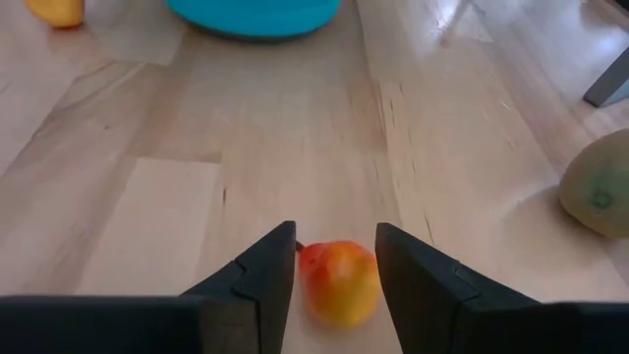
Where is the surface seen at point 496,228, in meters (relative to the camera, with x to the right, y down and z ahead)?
(0.097, 0.026, 0.166)

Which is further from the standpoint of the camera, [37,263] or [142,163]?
[142,163]

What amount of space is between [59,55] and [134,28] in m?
0.05

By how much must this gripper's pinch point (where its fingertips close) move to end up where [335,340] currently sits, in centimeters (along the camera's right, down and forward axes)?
(-0.1, 4.3, 1.2)

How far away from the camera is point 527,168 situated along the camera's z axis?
0.651 ft

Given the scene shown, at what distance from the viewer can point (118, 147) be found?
161 mm

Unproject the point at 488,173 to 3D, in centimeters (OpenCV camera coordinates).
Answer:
(10.6, -0.3, 19.0)

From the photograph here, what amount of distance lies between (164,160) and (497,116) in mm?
221

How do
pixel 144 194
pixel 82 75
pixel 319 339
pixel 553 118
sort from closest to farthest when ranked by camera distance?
pixel 319 339
pixel 144 194
pixel 82 75
pixel 553 118

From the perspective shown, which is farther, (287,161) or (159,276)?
(287,161)

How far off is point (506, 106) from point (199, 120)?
0.22 m

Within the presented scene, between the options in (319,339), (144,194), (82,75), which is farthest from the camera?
(82,75)

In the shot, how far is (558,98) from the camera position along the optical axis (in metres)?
0.26

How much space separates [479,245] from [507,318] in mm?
124

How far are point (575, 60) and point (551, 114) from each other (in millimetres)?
118

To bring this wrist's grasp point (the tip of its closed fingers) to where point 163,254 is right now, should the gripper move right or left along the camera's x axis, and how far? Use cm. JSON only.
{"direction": "left", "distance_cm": 7.2}

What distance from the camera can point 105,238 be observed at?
0.432ft

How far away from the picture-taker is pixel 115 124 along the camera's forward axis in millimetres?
170

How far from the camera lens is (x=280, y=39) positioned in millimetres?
247

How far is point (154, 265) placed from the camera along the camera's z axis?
12.8 cm

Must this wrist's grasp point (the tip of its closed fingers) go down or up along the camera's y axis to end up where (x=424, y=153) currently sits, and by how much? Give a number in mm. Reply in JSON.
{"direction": "up", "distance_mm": 34}

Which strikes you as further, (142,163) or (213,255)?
(142,163)

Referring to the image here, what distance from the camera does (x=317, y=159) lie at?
0.18 metres

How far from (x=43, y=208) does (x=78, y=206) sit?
0.01m

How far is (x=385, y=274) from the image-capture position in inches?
3.77

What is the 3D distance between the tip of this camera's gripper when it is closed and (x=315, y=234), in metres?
0.04

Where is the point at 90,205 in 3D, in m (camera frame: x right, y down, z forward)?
(-0.097, 0.011, 0.140)
